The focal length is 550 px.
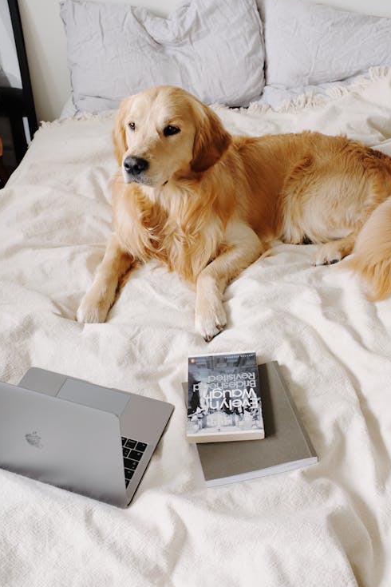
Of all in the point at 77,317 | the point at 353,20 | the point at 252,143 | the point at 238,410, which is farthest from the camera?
the point at 353,20

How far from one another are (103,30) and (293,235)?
130cm

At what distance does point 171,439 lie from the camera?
3.74 ft

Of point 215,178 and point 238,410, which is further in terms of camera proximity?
point 215,178

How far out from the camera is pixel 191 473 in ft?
3.47

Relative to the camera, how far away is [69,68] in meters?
2.69

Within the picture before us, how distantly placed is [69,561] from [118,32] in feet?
7.18

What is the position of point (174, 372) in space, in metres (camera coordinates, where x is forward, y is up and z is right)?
(1.30, -0.19, -0.05)

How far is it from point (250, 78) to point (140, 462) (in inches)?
73.8

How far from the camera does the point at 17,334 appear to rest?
1379mm

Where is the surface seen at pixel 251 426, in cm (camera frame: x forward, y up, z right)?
(112, -27, 11)

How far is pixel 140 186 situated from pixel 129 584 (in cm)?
113

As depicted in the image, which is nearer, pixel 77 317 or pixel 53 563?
pixel 53 563

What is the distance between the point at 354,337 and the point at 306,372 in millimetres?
172

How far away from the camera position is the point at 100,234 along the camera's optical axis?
74.7 inches

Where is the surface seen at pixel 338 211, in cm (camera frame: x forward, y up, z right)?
(191, 29, 50)

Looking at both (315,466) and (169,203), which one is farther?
(169,203)

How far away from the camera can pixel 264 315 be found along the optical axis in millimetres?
1382

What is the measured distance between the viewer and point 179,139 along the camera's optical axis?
1.55m

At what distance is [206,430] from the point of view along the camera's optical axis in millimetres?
1119

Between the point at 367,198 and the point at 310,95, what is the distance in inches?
25.9

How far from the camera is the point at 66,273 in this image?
5.48ft

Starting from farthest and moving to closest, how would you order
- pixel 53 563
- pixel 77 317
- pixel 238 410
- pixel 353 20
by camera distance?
pixel 353 20 → pixel 77 317 → pixel 238 410 → pixel 53 563
